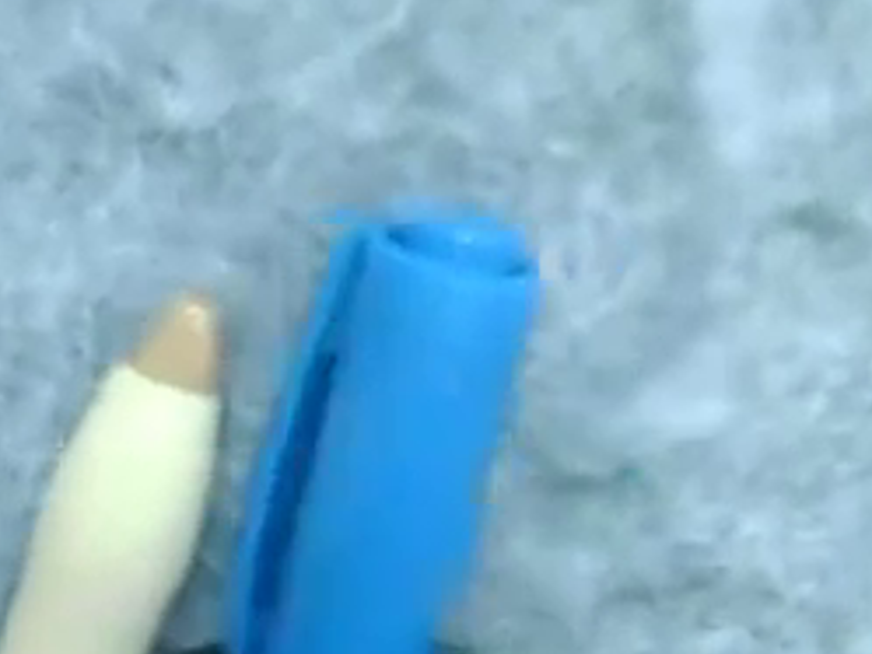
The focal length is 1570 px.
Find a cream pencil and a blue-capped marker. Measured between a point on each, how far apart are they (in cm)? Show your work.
Cream pencil: at (103, 536), depth: about 10.8 cm
Blue-capped marker: at (379, 463), depth: about 10.0 cm
Gap across the image: about 2.0 cm
Depth gap = 10.8 - 10.0 = 0.8 cm
Total distance = sqrt(gap across the image^2 + depth gap^2) = sqrt(2.0^2 + 0.8^2) = 2.2 cm
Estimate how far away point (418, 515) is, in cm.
10.1
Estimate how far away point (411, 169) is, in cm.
10.5
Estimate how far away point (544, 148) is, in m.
0.104
